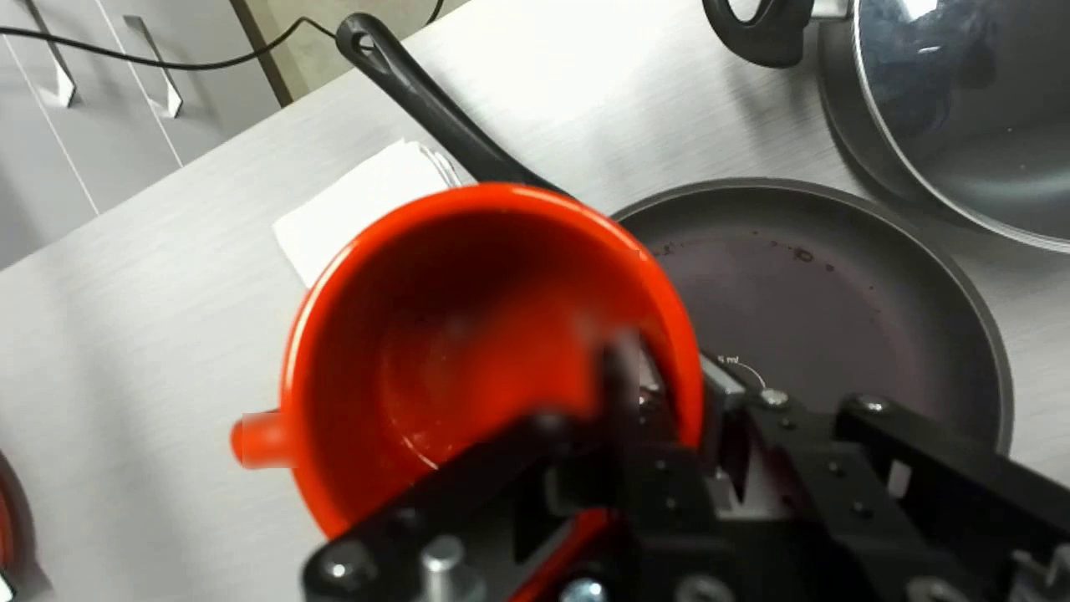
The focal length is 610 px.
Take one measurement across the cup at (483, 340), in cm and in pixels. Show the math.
Physical span: about 9.5 cm
Endpoints: (280, 390), (675, 293)
Span in pixels = sqrt((675 - 280)^2 + (390 - 293)^2) = 407 px
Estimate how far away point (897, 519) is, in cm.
8.7
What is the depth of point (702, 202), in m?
0.39
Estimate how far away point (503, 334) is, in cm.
20.5
